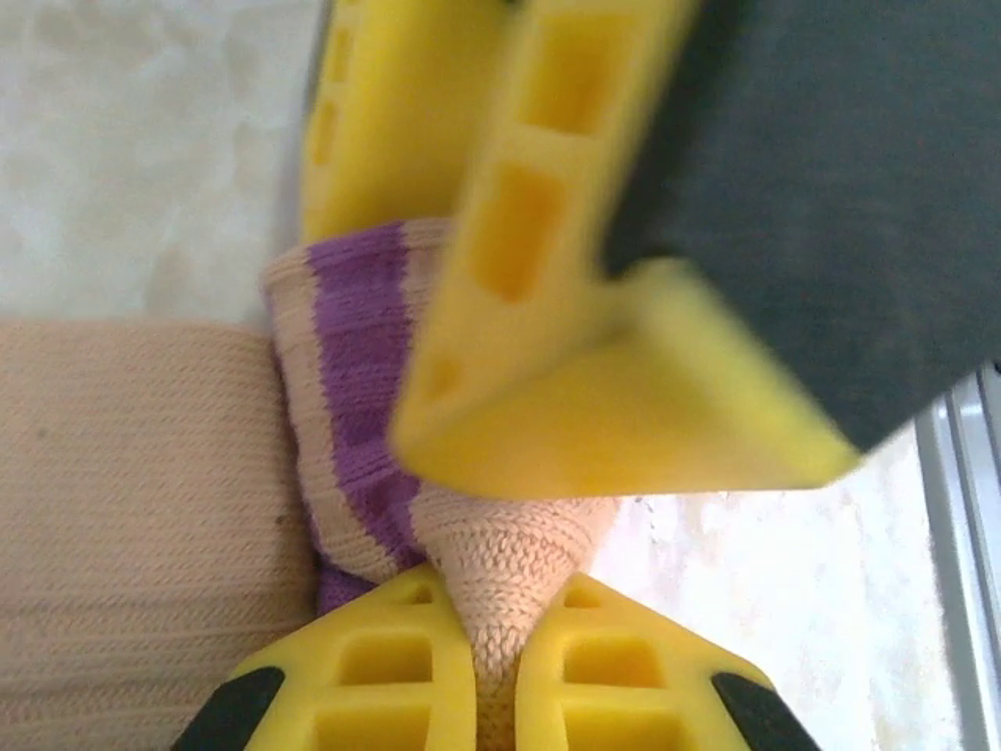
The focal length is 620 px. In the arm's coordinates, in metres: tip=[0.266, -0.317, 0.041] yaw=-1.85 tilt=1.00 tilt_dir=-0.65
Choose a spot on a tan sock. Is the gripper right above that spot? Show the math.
Tan sock: at (154, 543)
Going straight down, the gripper lands at: (495, 605)
Error right in the picture ≈ -0.048 m
Error up in the picture ≈ 0.007 m
Picture right, in the arm's axes = (cos(yaw), sin(yaw)) = (cos(-1.85), sin(-1.85)) = (-0.276, -0.961)
Picture up, in the arm's axes = (-sin(yaw), cos(yaw)) = (0.961, -0.276)
Move = error right * picture right + error up * picture up = -0.048 * (-0.276, -0.961) + 0.007 * (0.961, -0.276) = (0.020, 0.044) m
New position = tip + move = (0.266, -0.317) + (0.020, 0.044) = (0.286, -0.273) m
Distance to move = sqrt(0.020^2 + 0.044^2) = 0.048 m
Lined up (within 0.02 m)? 0.048 >= 0.02, so no
